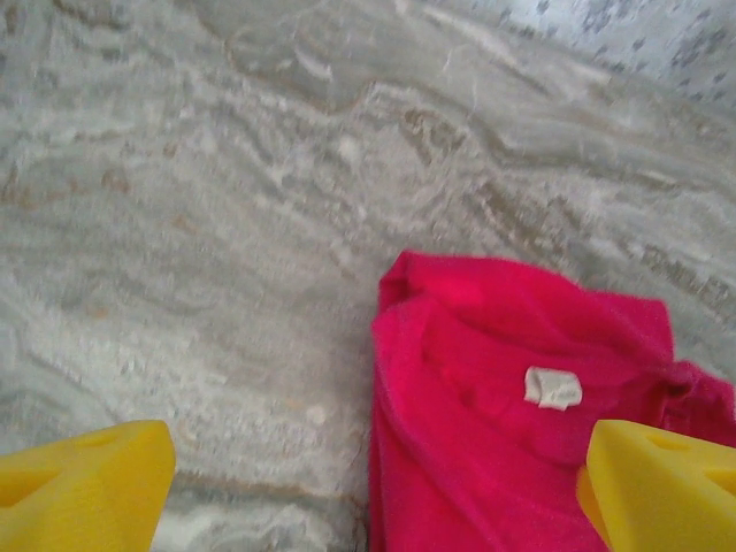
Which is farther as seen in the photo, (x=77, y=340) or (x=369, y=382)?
(x=369, y=382)

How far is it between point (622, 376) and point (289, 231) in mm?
210

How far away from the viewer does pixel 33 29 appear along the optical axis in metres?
0.256

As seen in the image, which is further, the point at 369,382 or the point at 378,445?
the point at 369,382

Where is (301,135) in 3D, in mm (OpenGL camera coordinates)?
(-47, 92, -293)

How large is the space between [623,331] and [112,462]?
0.269 metres

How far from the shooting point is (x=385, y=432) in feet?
0.708

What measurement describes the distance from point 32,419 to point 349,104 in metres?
0.256

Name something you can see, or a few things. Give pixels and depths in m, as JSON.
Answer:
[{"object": "small white tag", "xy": [552, 388], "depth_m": 0.233}]

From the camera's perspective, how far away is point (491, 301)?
0.253 metres

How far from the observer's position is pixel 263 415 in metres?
0.228

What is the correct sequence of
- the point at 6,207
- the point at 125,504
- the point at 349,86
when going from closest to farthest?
1. the point at 125,504
2. the point at 6,207
3. the point at 349,86

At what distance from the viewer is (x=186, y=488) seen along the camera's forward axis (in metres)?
0.206

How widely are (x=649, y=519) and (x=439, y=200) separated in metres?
0.257

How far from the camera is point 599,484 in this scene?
0.089m

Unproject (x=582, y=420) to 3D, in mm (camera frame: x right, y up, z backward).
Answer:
(110, -75, -235)

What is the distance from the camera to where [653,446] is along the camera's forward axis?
0.075 metres

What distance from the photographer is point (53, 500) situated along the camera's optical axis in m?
0.062
